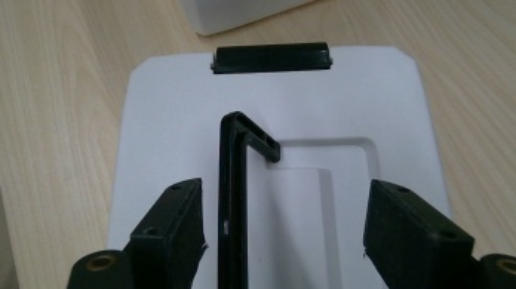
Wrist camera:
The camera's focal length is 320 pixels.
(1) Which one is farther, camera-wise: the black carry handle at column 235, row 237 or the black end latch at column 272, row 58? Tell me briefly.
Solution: The black end latch lies farther out.
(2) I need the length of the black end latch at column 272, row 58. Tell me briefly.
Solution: I'd say 2.7 inches.
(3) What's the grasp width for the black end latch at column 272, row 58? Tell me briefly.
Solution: I'd estimate 0.6 inches.
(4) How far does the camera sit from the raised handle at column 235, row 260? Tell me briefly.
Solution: I'd estimate 4.5 inches.
